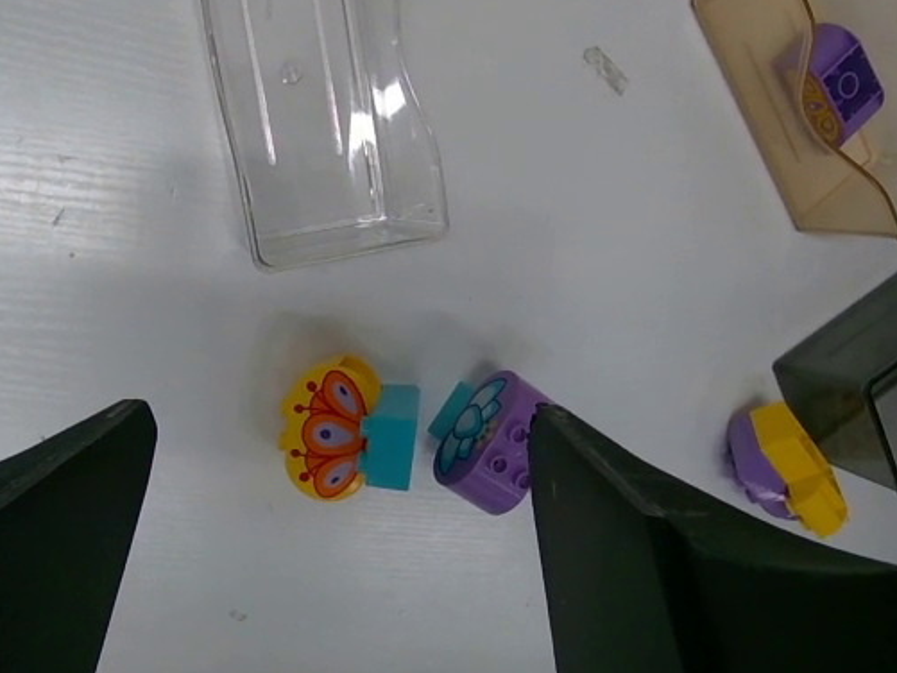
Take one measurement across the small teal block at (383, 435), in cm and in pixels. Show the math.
Physical size: about 2.3 cm
Edge pixels: (361, 434), (415, 438)
Apparent size = sqrt((415 - 361)^2 + (438 - 434)^2) = 54 px
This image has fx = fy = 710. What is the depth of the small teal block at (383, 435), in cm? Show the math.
Depth = focal length * physical size / apparent size = 710 * 2.3 / 54 = 30.2 cm
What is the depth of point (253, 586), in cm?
35.7
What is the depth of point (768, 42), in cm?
34.6
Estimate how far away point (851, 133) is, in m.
0.380
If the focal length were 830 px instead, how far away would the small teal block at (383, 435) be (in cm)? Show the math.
Depth = focal length * physical size / apparent size = 830 * 2.3 / 54 = 35.4 cm
